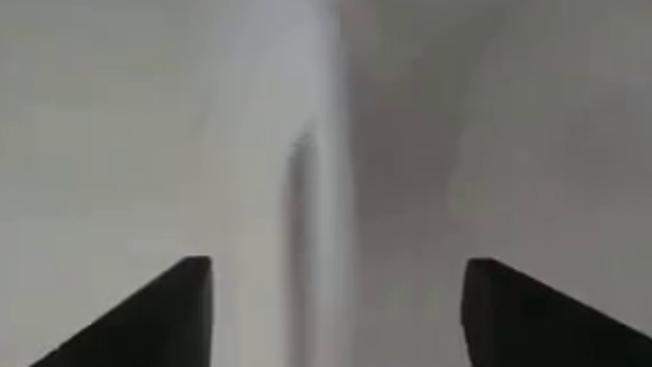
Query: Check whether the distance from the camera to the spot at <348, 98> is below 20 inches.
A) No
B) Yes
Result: B
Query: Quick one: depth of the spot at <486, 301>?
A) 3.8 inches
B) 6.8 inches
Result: A
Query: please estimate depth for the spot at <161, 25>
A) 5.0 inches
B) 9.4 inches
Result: B
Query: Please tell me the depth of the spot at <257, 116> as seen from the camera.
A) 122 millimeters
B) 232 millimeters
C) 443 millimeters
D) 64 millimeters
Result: B
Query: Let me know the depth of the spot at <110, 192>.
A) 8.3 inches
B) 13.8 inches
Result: A
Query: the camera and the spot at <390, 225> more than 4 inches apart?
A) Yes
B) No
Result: A
